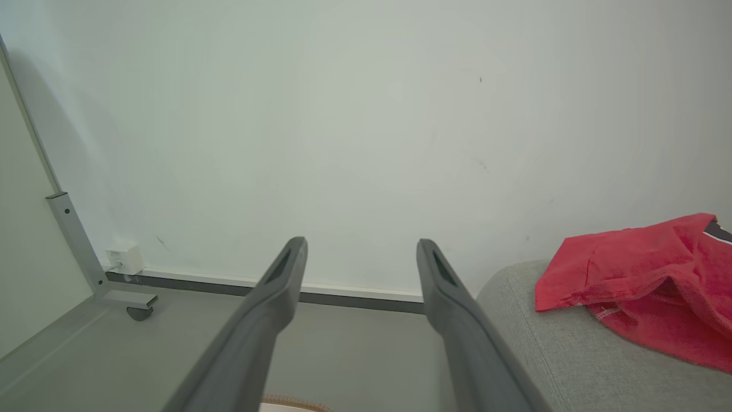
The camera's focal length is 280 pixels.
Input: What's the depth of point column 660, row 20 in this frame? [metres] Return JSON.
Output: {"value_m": 0.426}
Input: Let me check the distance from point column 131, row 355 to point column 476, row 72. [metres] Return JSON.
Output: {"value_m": 1.028}
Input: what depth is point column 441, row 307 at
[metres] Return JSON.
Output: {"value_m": 0.081}
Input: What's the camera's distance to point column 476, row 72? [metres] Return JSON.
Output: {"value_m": 0.519}
